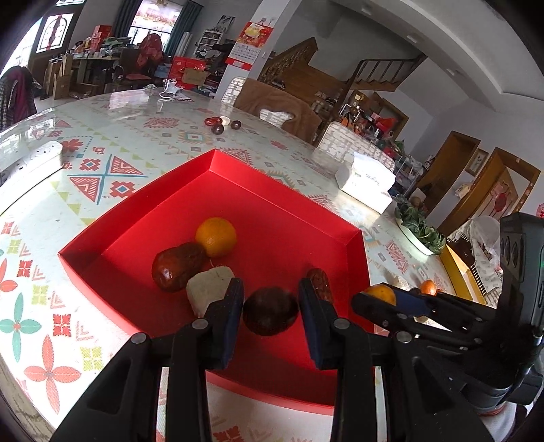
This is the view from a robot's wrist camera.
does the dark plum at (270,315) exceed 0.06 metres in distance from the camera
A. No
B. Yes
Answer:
B. Yes
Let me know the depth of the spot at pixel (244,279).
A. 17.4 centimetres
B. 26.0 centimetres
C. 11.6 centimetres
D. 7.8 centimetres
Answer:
A. 17.4 centimetres
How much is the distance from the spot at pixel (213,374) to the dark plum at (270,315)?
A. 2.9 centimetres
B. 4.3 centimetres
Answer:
B. 4.3 centimetres
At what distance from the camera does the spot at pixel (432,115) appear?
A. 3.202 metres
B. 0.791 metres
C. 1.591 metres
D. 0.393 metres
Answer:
A. 3.202 metres
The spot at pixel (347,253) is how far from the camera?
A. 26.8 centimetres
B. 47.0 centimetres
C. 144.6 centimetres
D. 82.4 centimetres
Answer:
A. 26.8 centimetres
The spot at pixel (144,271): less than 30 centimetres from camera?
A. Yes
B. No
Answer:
A. Yes
